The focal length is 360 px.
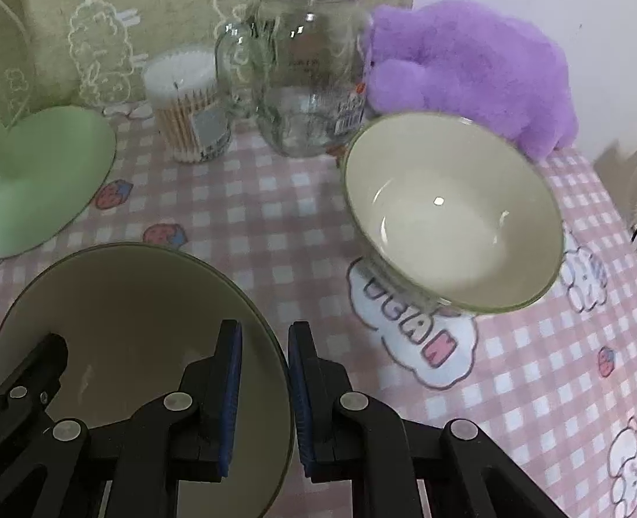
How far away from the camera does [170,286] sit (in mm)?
137

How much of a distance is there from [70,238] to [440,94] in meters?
0.301

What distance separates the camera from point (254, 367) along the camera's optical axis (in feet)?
0.402

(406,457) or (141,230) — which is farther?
(141,230)

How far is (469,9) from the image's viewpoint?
0.229 meters

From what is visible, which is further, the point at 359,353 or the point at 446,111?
the point at 446,111

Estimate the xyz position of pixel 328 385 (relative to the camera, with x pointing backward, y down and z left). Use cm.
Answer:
(-9.0, 3.3, -0.3)

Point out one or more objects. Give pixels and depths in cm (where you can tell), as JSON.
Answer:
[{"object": "smaller empty floral bowl", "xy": [452, 214], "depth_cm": 22.0}, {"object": "big cream bowl", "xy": [126, 309], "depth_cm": 13.9}, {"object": "lidded glass jar", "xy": [306, 63]}, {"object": "pink checked tablecloth", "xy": [242, 214], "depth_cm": 23.6}]

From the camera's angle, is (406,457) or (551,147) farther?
(551,147)

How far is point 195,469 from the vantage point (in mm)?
64

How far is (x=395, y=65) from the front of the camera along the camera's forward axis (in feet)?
0.825

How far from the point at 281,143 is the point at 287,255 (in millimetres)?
88

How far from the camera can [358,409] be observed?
0.257ft

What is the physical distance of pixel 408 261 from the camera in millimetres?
220

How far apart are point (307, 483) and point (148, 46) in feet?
1.157

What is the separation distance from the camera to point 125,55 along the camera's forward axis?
0.256 m

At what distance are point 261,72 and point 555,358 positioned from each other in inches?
10.70

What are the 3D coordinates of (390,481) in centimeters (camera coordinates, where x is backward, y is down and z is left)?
(-5.7, 4.1, -1.5)
